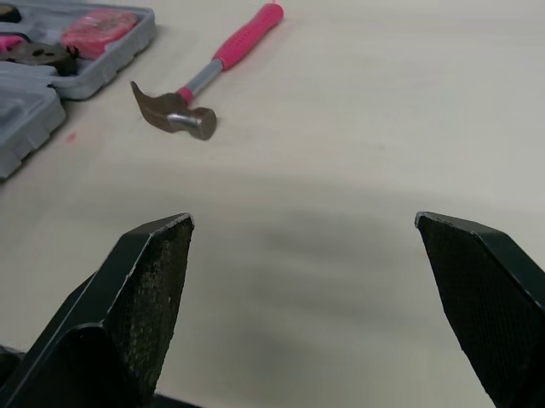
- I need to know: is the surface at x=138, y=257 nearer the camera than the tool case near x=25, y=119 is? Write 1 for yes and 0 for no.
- 1
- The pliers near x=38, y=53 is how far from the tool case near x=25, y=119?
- Roughly 0.095 m
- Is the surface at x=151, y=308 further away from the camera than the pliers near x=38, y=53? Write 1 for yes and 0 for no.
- 0
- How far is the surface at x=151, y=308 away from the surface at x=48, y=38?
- Roughly 0.319 m
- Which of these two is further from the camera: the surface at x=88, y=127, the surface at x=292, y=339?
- The surface at x=88, y=127
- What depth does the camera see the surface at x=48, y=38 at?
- Roughly 0.286 m
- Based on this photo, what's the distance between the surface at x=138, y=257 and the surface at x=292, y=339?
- Roughly 0.067 m
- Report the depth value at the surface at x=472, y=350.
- Roughly 0.074 m
